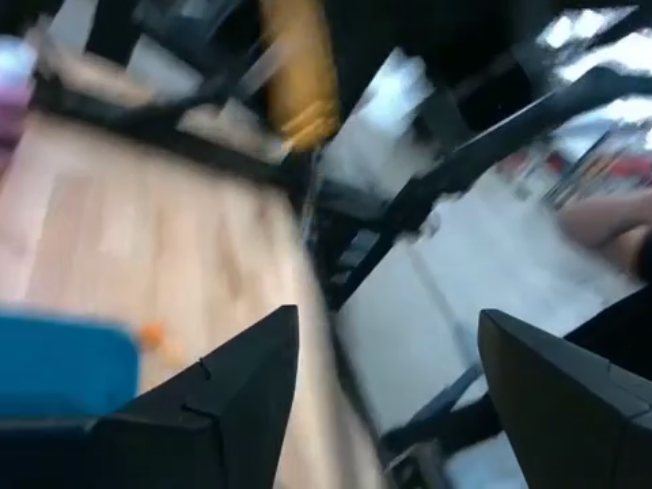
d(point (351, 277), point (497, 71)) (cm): 63.6
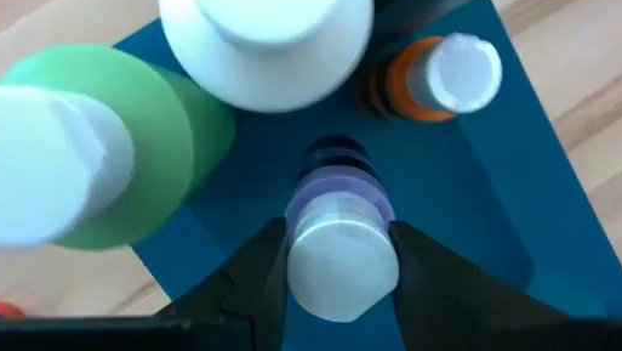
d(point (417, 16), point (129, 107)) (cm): 9.1
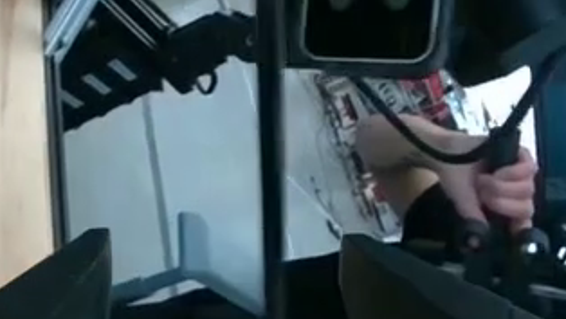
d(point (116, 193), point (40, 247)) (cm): 177.4
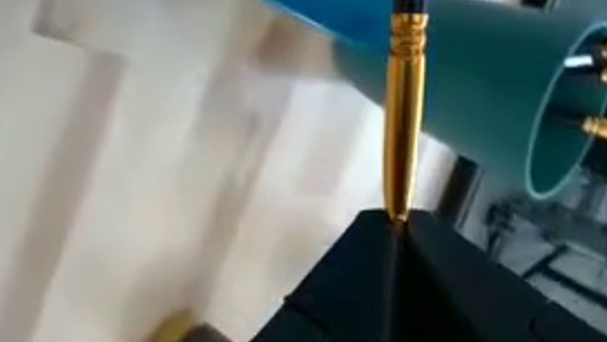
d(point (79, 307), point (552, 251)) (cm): 321.6
